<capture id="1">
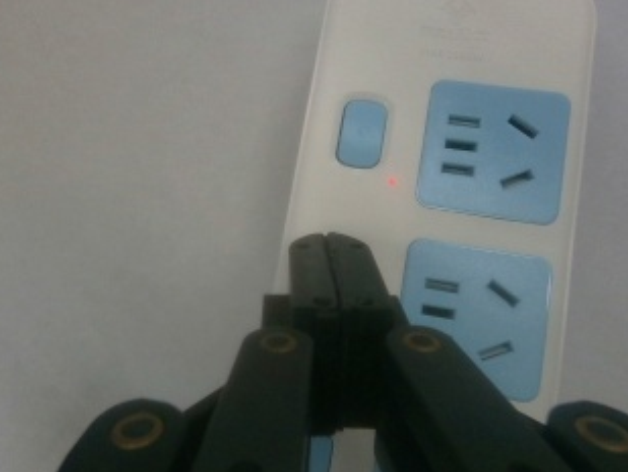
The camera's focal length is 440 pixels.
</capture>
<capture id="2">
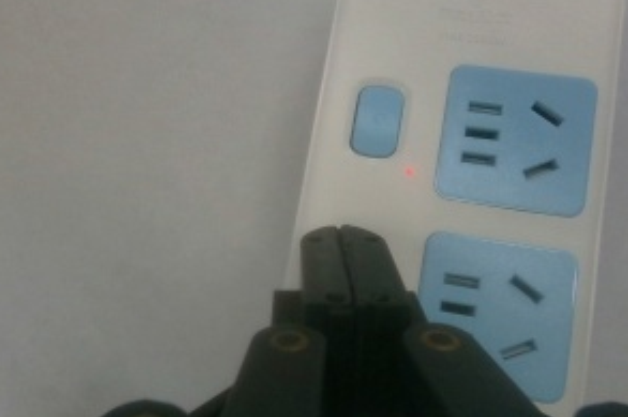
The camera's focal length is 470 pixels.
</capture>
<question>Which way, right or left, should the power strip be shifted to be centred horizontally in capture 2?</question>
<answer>left</answer>
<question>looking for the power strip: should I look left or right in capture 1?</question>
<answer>right</answer>
